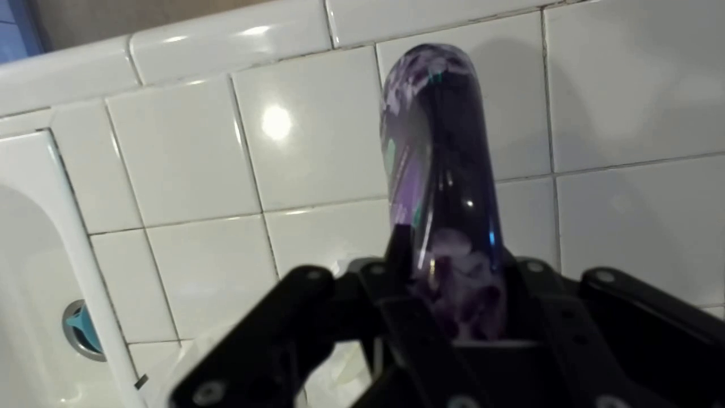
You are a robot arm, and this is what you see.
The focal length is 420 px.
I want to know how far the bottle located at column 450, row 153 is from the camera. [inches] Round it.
6 in.

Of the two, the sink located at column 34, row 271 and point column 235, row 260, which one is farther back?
The sink located at column 34, row 271.

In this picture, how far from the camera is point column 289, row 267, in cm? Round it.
35 cm.

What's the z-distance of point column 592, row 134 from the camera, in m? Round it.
0.29 m.

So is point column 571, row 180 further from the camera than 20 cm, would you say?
Yep.

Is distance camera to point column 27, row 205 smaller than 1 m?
Yep.

